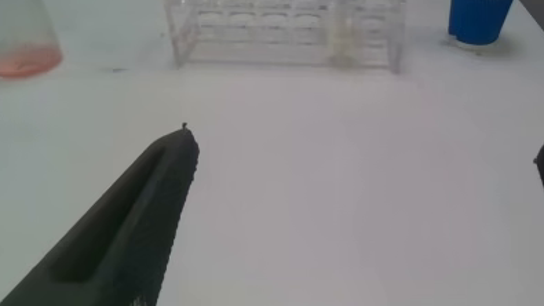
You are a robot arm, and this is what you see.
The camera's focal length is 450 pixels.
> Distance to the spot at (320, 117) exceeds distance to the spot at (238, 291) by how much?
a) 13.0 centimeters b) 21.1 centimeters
a
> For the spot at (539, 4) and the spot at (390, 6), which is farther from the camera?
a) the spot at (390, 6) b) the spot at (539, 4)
b
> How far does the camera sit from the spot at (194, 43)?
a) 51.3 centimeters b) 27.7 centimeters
a
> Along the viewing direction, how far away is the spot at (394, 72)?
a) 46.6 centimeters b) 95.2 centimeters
a
